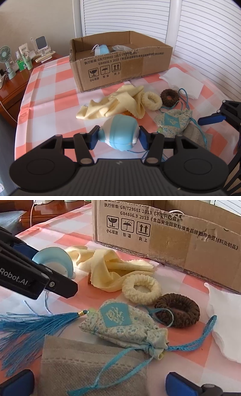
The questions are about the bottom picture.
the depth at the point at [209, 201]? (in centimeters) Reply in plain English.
The distance between the lens and the point at [209, 201] is 92.3 cm.
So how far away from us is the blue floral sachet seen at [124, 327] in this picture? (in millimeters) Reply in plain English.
From the viewpoint of this photo, the blue floral sachet seen at [124, 327] is 166 mm away.
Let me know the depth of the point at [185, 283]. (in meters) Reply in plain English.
The point at [185, 283] sits 0.259 m from the camera.
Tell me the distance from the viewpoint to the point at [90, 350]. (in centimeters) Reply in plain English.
The point at [90, 350] is at a depth of 14.7 cm.
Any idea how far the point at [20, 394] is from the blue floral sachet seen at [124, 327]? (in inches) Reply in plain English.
Straight-line distance, the point at [20, 394] to the blue floral sachet seen at [124, 327]: 3.8 in.
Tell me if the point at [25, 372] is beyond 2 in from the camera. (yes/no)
Yes
